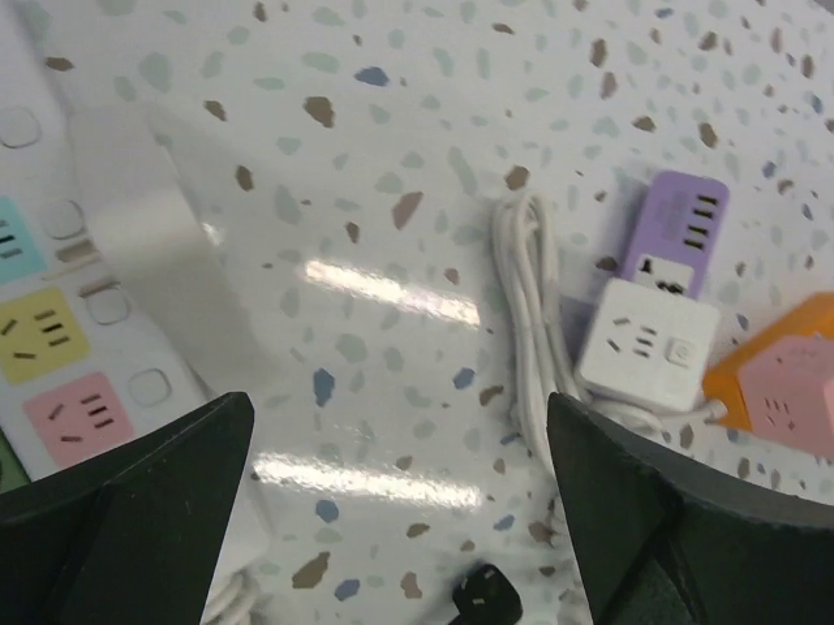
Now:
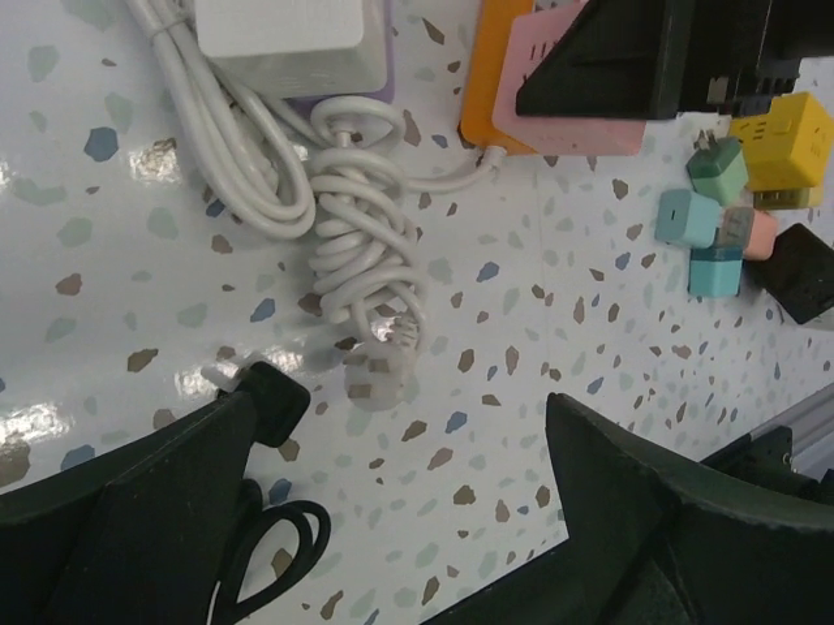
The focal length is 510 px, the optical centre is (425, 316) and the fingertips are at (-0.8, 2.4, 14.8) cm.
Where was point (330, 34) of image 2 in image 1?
[671, 399]
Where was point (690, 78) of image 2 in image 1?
out of view
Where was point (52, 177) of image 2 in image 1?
[428, 390]
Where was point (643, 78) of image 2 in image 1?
out of view
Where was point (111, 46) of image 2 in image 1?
[495, 322]
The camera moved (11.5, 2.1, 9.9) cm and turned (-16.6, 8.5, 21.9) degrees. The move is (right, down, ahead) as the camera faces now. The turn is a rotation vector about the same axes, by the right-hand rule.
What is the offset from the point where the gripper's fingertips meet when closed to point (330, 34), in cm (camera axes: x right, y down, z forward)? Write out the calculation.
In image 1: (671, 399)
Lens distortion: small
Corrected for the turn = (671, 399) rotated by (16.6, -8.5, -21.9) degrees = (573, 173)
Parallax in x = 573 − 330 = 243 px
Pixels from centre = 573 − 425 = 148 px
Depth = (focal length × move right − pixels from centre × move ahead) / parallax = (510 × 11.5 − 148 × 9.9) / 243 = (5865 − 1465.2) / 243 = 4399.8 / 243 = 18.1 cm
Right of the camera = (x − centre x) × depth / focal length = (330 − 425) × 18.1 / 510 = -3.4 cm
Down from the camera = (y − centre y) × depth / focal length = (34 − 316) × 18.1 / 510 = -10.0 cm
From the fingertips = (right, down, depth) − fingertips = (-3.4, -10.0, 18.1) − (-0.8, 2.4, 14.8) = (-2.6, -12.4, 3.3) cm
Between the fingers? no
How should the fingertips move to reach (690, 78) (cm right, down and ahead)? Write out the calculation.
In image 1: out of view, so can't triangulate
Depth by eye ≈ 20.5 cm
Right of the camera ≈ 10.8 cm
Down from the camera ≈ -9.7 cm
From the fingertips = (right, down, depth) − fingertips = (10.8, -9.7, 20.5) − (-0.8, 2.4, 14.8) = (11.6, -12.1, 5.7) cm
Between the fingers? no
